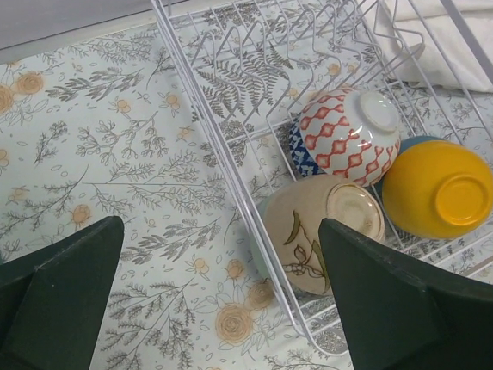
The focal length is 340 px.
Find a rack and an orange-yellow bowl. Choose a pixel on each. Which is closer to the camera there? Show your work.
Rack: at (252, 57), depth ≈ 43.8 cm
Orange-yellow bowl: at (440, 186), depth ≈ 32.6 cm
Compare the depths: 32.6 < 43.8
Answer: orange-yellow bowl
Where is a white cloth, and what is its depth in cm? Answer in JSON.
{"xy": [480, 0], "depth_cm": 49.4}
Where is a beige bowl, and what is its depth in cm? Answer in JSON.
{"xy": [294, 211], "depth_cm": 29.7}
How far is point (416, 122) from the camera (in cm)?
45.6
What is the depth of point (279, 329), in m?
0.36
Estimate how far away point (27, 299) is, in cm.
7.9
